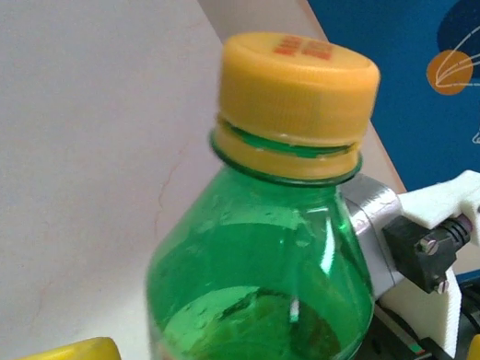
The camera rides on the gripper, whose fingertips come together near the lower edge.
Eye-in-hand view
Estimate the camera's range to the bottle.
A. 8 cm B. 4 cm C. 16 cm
A
